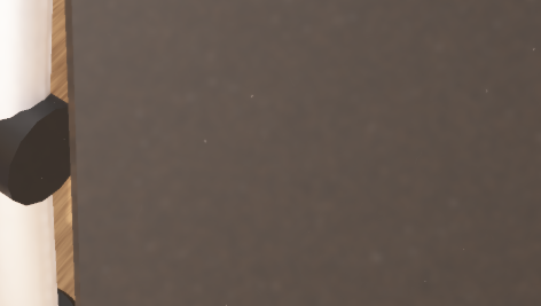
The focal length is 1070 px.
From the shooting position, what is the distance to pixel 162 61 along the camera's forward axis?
11.12 inches

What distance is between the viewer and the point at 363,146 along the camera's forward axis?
336mm

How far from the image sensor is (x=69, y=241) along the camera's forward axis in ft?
2.446

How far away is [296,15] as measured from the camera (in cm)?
28.9

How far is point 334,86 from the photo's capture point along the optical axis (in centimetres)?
31.3

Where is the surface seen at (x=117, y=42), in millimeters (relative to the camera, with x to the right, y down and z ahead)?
(-39, -28, 273)

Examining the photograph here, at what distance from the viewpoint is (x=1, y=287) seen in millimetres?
592

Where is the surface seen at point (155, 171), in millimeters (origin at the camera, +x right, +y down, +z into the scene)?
(-33, 5, 310)

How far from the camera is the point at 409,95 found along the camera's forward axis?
0.328m

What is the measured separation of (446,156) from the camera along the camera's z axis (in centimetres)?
35.6

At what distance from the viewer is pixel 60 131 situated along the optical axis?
1.725 ft

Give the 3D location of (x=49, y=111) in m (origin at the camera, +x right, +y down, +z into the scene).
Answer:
(-0.105, -0.020, 0.512)
